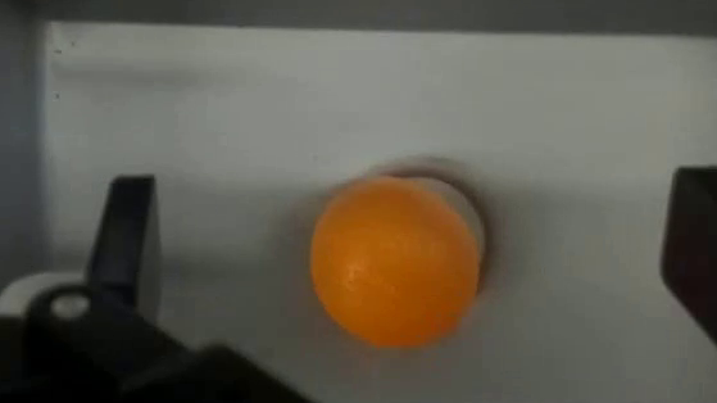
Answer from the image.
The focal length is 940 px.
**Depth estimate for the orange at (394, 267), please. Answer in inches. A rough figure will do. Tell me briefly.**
Seen from the camera, the orange at (394, 267) lies at a depth of 8 inches.

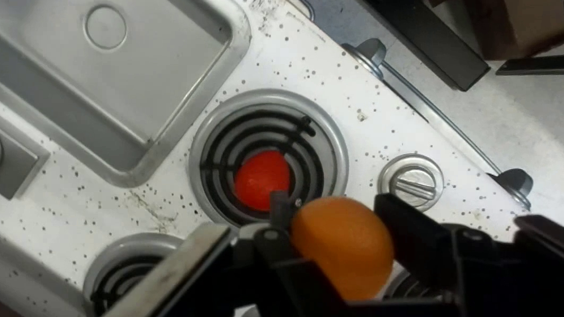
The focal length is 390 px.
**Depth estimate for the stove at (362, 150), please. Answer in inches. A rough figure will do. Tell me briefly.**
Seen from the camera, the stove at (362, 150) lies at a depth of 13 inches.

